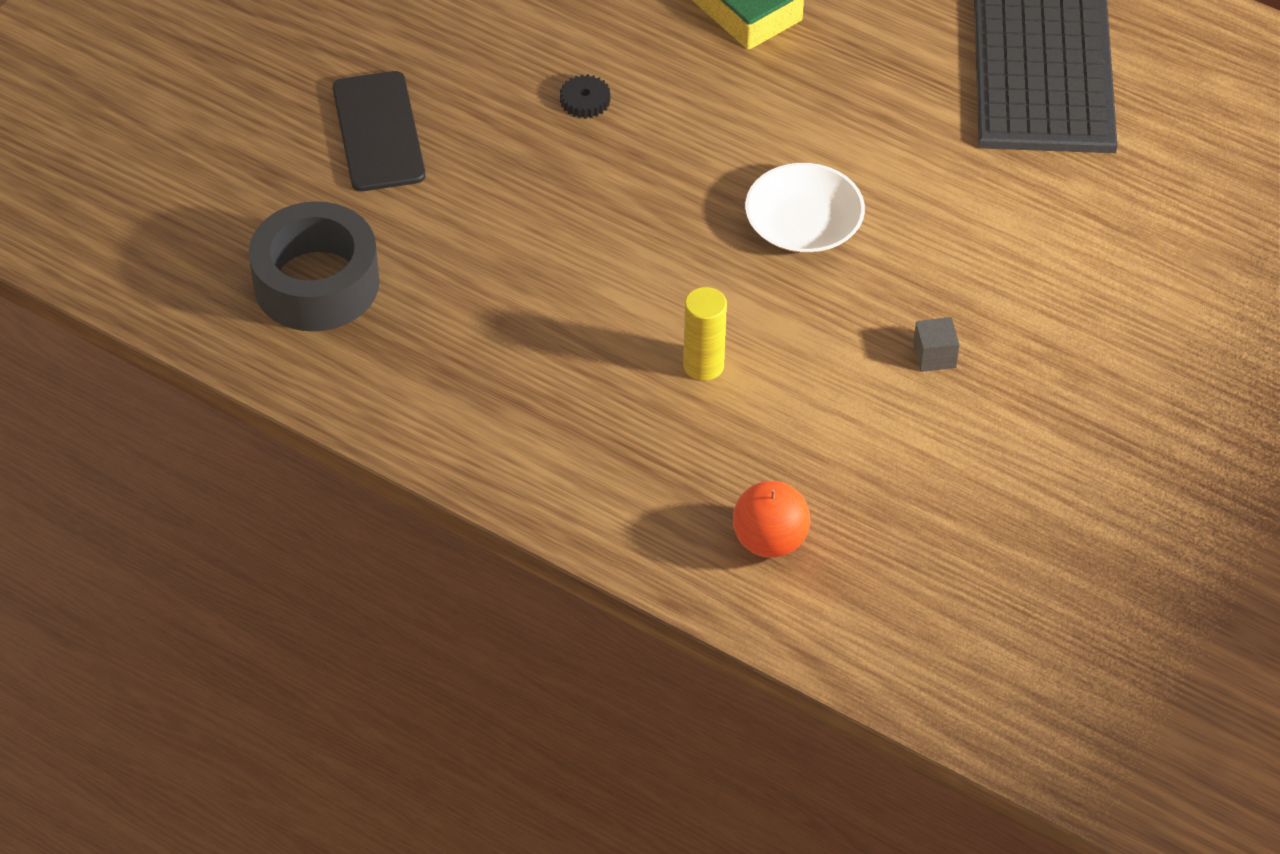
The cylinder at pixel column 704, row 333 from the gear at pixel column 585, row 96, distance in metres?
0.4
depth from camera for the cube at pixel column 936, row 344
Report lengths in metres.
2.7
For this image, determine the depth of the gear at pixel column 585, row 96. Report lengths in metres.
2.9
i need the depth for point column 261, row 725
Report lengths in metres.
3.3
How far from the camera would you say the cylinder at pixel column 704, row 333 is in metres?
2.6
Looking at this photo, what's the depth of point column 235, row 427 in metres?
3.5
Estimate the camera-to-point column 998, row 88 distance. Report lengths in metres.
2.9
